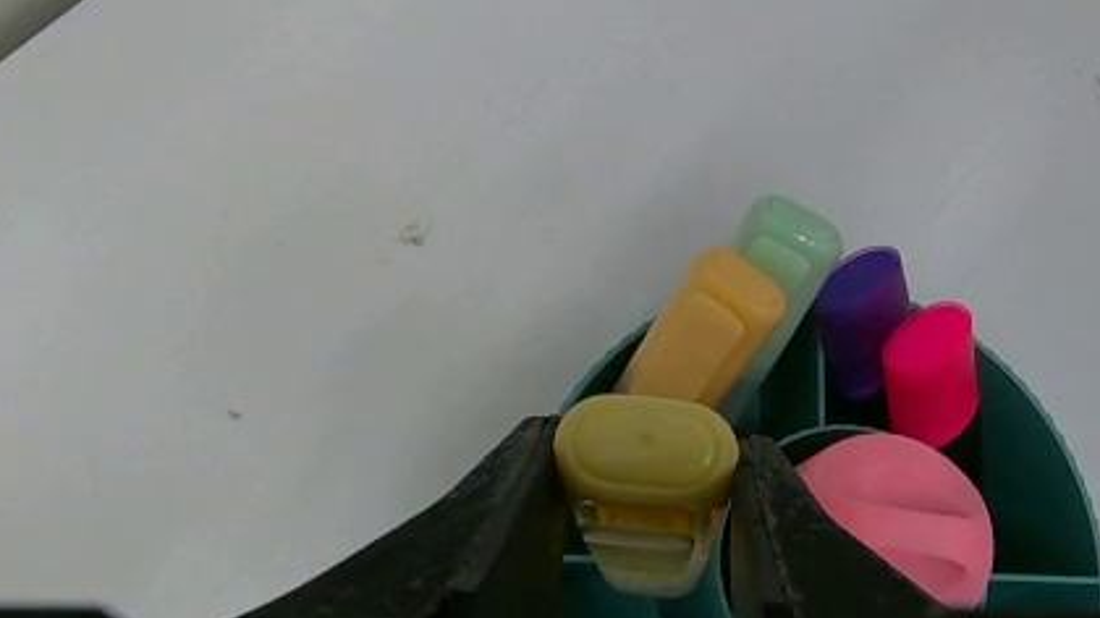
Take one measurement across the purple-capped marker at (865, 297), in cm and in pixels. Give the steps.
Physical span ≈ 3.8 cm
Edges: (832, 392), (884, 246)
Apparent span = sqrt((884 - 832)^2 + (392 - 246)^2) = 155 px
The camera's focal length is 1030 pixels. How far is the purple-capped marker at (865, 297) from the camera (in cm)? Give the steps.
Distance = focal length * physical span / apparent span = 1030 * 3.8 / 155 = 25.3 cm
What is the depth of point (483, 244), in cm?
35.5
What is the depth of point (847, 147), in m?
0.389
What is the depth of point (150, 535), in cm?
31.2
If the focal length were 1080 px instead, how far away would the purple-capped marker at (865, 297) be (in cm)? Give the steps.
Distance = focal length * physical span / apparent span = 1080 * 3.8 / 155 = 26.5 cm
